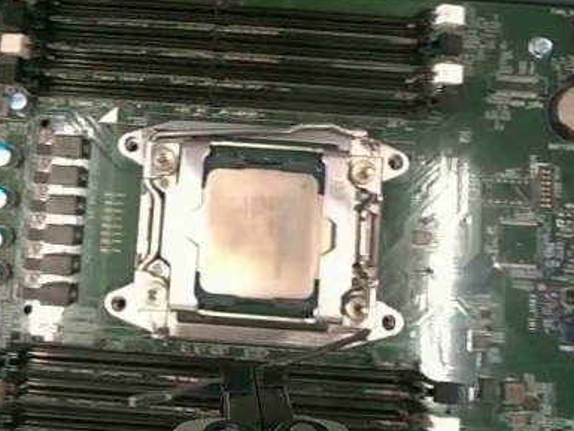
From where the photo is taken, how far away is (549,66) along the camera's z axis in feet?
0.736

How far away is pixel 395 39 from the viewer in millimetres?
215

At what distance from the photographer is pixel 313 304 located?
0.673ft

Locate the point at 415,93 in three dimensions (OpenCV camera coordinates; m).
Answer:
(0.045, -0.044, 0.213)

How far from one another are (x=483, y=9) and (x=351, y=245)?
0.101 m

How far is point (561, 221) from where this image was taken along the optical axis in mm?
223

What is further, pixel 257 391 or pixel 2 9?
pixel 2 9

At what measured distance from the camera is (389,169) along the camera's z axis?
8.47 inches

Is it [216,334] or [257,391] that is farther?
[216,334]

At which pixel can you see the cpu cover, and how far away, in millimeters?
(257, 158), 207 millimeters

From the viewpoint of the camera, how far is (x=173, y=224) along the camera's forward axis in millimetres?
201

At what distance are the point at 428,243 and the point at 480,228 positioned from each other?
0.064 ft

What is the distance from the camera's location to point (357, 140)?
212 millimetres

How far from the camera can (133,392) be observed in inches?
7.96

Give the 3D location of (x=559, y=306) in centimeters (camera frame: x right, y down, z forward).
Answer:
(9.5, 3.1, 22.2)

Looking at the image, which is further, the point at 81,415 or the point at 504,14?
the point at 504,14

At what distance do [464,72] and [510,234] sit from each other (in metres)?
0.060

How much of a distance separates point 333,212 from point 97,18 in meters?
0.109
